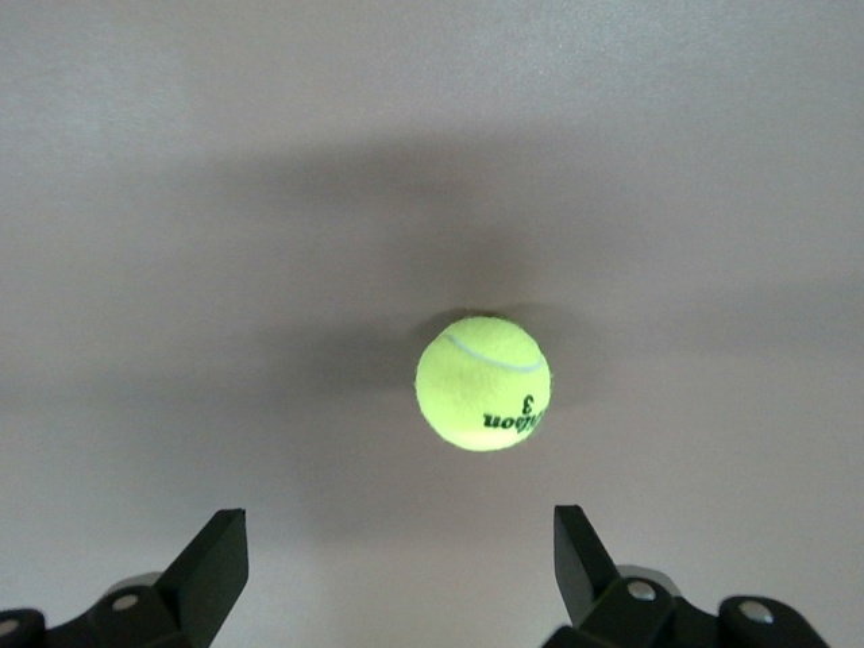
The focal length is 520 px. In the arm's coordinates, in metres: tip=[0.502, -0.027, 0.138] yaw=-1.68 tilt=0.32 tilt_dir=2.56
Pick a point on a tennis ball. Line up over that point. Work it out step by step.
Tennis ball: pixel (483, 378)
Going straight down, the gripper lands at: (439, 375)
Error right in the image ≈ 0.022 m
Error up in the image ≈ 0.001 m
Image right, in the arm's axes = (cos(yaw), sin(yaw)) = (cos(-1.68), sin(-1.68)) = (-0.109, -0.994)
Image up, in the arm's axes = (-sin(yaw), cos(yaw)) = (0.994, -0.109)
Move = error right × image right + error up × image up = 0.022 × (-0.109, -0.994) + 0.001 × (0.994, -0.109) = (-0.001, -0.022) m
Goal = tip + move = (0.502, -0.027) + (-0.001, -0.022) = (0.501, -0.049) m
Length of the move = √((-0.001)² + (-0.022)²) = 0.022 m
Lined up to begin with (within 0.02 m)? 0.022 ≥ 0.02, so no
